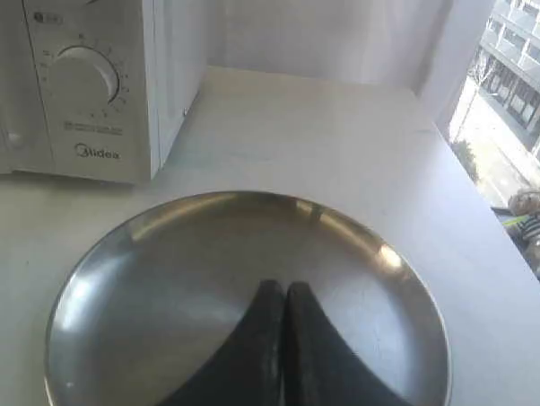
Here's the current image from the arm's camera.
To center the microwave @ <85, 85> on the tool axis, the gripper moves 144 millimetres to the left and 34 millimetres up.
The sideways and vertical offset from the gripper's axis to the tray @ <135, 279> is 107 millimetres to the left and 98 millimetres down.
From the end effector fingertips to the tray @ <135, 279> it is 232 millimetres.
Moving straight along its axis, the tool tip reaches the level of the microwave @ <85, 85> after 236 millimetres.
